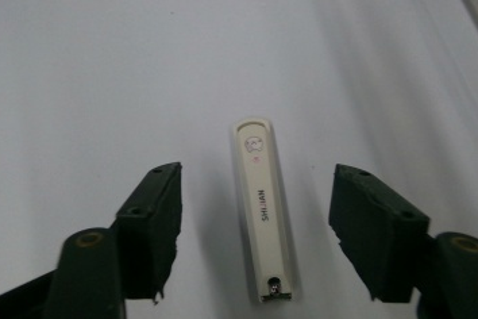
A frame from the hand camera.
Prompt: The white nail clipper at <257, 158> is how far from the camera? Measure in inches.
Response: 4.8in or so.

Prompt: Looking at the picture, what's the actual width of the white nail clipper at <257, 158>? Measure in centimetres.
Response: Close to 1.5cm.

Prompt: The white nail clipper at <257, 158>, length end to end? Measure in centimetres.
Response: Estimated 7.2cm.

